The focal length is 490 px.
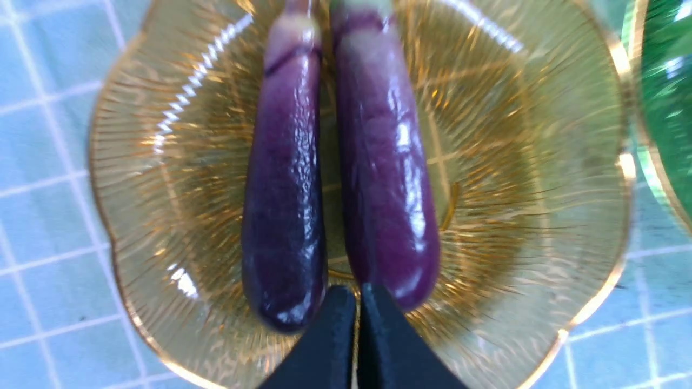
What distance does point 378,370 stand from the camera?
86mm

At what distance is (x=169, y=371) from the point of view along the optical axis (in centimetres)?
27.8

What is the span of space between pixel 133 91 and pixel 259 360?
0.504 ft

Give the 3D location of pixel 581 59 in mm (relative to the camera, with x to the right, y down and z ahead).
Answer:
(104, -63, 220)

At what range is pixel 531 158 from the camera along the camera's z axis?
0.255 m

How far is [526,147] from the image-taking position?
0.254 meters

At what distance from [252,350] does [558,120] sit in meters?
0.201

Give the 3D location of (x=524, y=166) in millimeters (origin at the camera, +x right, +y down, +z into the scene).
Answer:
(92, -18, 257)

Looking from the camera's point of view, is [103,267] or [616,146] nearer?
[616,146]

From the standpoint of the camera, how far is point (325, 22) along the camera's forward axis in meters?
0.221

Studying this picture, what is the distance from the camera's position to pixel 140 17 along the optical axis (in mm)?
247

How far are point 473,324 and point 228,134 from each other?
16.8cm

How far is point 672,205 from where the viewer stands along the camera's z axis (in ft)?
0.759

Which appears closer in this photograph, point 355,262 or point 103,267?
point 355,262

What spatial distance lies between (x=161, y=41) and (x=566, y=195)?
212mm

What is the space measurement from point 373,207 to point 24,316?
0.687 feet

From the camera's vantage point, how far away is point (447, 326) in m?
0.274

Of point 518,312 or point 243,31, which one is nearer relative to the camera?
point 243,31

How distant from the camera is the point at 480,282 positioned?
270mm

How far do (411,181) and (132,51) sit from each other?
138mm

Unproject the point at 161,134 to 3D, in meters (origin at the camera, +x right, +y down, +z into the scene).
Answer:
(-0.091, -0.032, 0.239)
